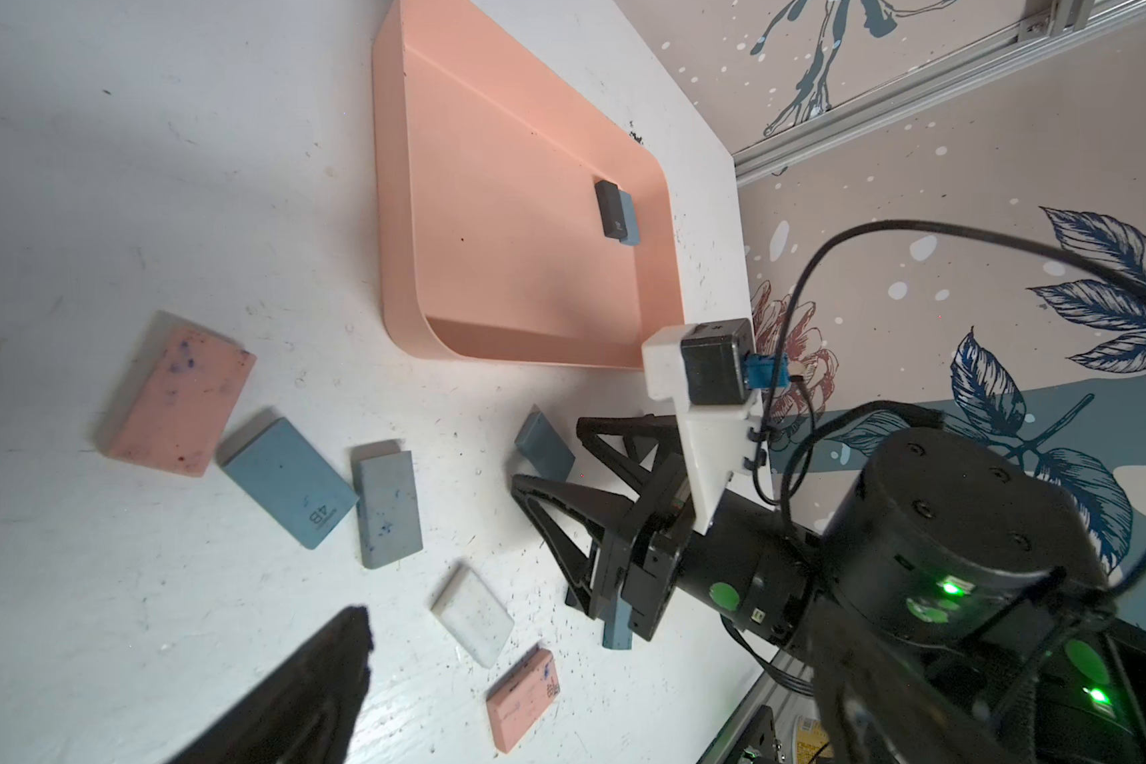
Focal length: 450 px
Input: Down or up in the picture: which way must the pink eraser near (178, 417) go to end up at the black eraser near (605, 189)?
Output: Up.
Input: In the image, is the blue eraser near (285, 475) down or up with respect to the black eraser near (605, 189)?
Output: Down.
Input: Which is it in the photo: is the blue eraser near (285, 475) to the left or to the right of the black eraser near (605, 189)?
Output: Left.
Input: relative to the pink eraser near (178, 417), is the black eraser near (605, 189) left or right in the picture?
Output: Right.
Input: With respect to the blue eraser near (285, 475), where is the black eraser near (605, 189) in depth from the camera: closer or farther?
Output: Farther.
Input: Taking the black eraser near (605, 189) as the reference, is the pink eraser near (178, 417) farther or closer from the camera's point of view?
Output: Closer.
